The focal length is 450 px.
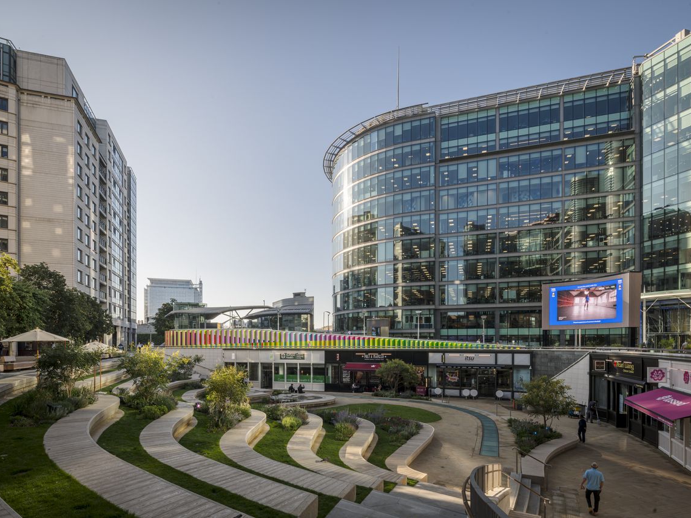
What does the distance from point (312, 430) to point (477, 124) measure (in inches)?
2493

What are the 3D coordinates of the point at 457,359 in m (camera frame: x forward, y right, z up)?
(45.75, 11.40, -10.27)

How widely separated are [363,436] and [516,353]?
27.1 m

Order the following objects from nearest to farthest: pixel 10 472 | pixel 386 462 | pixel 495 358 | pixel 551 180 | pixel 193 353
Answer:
pixel 10 472 < pixel 386 462 < pixel 495 358 < pixel 193 353 < pixel 551 180

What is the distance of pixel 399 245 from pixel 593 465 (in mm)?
61173

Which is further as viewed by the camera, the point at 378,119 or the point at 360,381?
the point at 378,119

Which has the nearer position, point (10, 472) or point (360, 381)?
point (10, 472)

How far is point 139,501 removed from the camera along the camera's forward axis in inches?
368

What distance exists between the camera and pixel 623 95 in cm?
6454

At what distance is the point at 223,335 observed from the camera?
179 feet

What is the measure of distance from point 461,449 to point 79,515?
1898 centimetres

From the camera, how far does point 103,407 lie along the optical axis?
63.2ft

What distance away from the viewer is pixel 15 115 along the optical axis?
6355cm

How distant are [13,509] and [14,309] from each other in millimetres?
32810

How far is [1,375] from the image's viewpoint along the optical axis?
27.0 meters

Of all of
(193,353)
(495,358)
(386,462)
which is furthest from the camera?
(193,353)

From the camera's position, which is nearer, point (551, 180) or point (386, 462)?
point (386, 462)

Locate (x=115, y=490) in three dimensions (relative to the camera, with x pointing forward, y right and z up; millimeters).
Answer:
(9914, -5180, -5212)

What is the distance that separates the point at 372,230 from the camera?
79.0 meters

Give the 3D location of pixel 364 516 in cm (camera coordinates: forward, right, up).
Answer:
(1020, 44, -588)

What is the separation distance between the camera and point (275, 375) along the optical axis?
50.5 meters

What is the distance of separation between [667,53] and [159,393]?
6290 centimetres

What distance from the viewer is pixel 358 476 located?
47.6 ft
